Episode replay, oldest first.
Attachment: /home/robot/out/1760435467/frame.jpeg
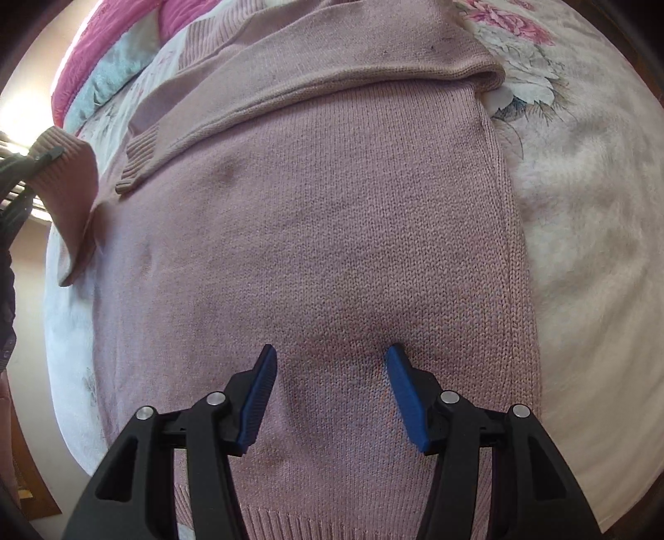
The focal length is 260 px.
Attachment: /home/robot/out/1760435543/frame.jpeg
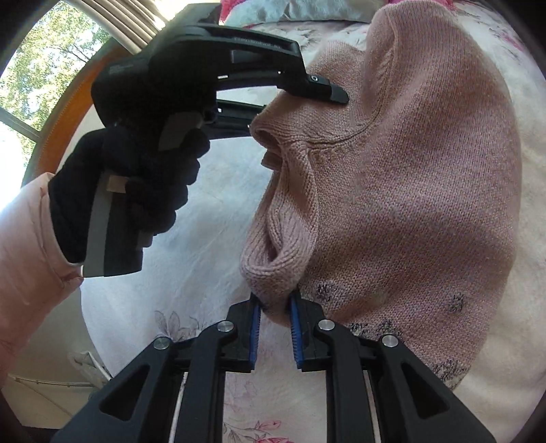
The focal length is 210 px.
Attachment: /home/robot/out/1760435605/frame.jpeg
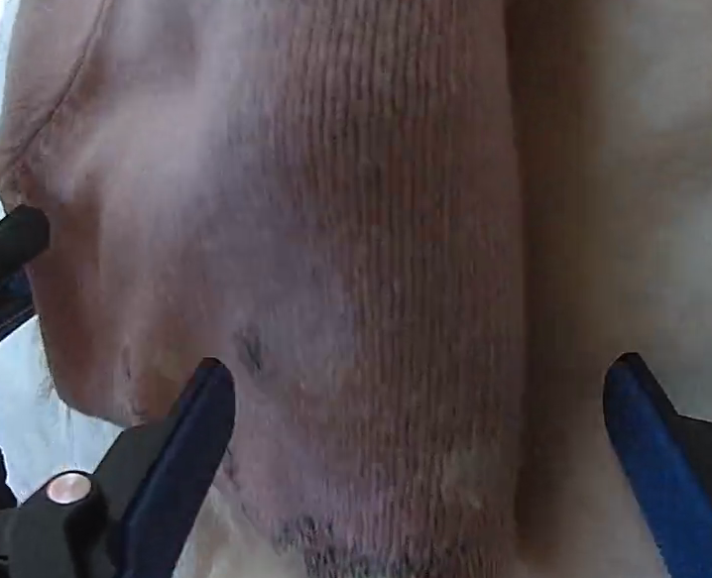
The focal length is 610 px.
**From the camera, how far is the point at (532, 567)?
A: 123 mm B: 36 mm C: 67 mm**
A

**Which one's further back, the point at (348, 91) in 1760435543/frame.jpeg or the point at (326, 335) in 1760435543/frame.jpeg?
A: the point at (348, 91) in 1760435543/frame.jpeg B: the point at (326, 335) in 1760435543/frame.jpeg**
A

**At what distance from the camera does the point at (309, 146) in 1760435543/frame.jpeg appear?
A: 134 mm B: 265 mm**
A

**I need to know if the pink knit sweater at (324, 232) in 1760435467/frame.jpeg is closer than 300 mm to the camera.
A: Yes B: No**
A

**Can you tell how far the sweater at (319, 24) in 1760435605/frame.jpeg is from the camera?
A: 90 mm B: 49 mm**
A

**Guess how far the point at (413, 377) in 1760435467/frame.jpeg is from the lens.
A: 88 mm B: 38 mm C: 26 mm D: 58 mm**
A

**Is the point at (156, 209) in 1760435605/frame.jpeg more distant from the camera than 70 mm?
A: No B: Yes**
B

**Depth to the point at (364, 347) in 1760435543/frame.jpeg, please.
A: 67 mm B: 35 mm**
A

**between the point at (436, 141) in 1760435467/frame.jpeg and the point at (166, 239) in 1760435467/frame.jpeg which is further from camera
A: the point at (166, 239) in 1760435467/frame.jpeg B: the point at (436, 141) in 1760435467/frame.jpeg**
A

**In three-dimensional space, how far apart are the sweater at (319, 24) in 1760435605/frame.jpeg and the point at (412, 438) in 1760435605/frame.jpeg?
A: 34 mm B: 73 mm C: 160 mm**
B

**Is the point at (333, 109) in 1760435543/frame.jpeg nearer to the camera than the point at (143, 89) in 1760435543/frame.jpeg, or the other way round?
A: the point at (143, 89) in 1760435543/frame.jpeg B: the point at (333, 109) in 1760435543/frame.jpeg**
A

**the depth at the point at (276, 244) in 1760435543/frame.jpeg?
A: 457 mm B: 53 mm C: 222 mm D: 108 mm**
D

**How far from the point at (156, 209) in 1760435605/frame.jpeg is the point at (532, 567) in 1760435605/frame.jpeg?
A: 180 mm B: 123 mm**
B

